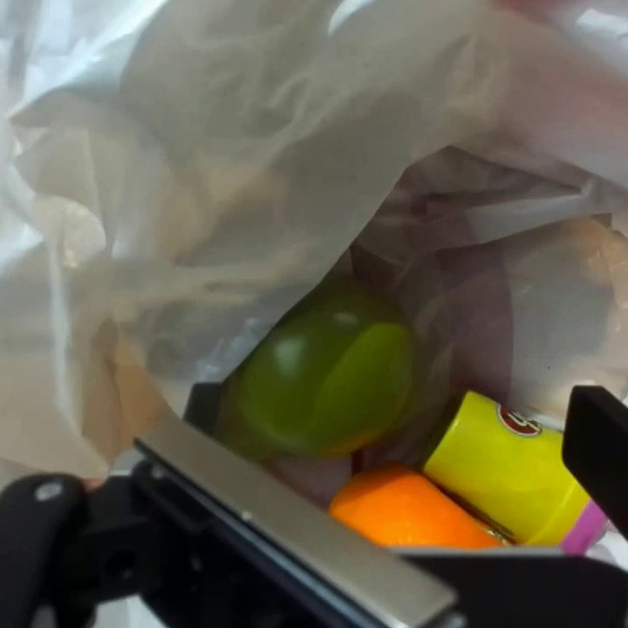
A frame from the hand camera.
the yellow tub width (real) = 4.2 cm
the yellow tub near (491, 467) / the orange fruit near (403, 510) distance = 3.5 cm
